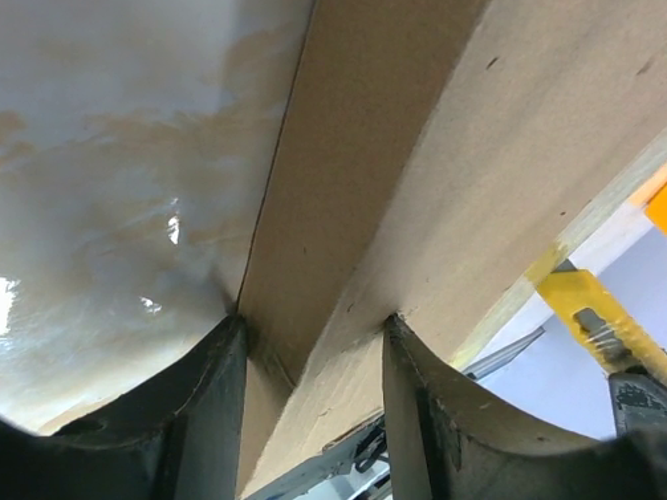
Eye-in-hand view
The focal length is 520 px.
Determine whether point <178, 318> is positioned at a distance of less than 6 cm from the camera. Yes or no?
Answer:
no
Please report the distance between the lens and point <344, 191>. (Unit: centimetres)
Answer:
8.5 cm
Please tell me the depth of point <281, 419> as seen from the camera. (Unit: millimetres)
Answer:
138 mm
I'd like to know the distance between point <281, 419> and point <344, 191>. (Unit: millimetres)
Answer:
78 mm
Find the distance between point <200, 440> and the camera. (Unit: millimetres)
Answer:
79 mm
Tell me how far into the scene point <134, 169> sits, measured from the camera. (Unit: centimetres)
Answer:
8.6 cm
